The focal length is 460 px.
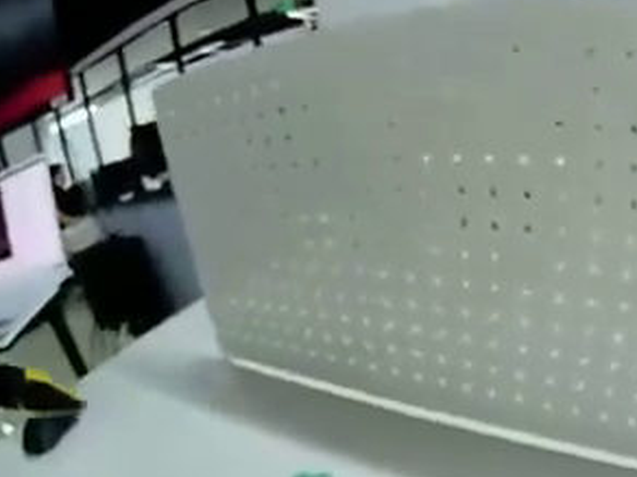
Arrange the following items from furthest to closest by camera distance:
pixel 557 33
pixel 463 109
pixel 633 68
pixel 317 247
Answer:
pixel 317 247 > pixel 463 109 > pixel 557 33 > pixel 633 68

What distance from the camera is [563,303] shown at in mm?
312

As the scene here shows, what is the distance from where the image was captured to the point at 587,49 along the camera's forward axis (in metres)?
0.247

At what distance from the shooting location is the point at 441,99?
12.65 inches

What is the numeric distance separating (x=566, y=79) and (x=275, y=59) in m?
0.241

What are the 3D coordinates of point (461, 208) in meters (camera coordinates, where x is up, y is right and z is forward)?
(0.026, 0.107, 0.342)

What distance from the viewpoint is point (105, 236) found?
2.786m

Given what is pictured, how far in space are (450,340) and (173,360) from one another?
1.391 feet

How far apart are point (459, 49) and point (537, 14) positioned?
0.063 m

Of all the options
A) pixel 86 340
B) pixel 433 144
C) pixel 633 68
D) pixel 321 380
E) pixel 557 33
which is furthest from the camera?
pixel 86 340

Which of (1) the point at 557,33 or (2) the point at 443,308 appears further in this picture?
(2) the point at 443,308

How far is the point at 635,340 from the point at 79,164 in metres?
6.258

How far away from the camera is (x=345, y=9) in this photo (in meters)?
2.639

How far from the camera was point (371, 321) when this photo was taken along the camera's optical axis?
43.2 centimetres

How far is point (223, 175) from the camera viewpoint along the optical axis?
0.483 meters

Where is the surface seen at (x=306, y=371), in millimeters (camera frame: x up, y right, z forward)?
(-152, -14, 515)

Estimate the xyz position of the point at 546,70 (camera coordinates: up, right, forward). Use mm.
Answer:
(121, 147, 270)

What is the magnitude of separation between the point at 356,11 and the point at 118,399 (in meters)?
2.663

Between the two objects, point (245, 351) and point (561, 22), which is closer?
point (561, 22)

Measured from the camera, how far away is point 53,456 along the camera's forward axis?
46.0 cm

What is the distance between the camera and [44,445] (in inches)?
18.42

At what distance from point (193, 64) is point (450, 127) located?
4.649 m

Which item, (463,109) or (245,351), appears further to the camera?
(245,351)
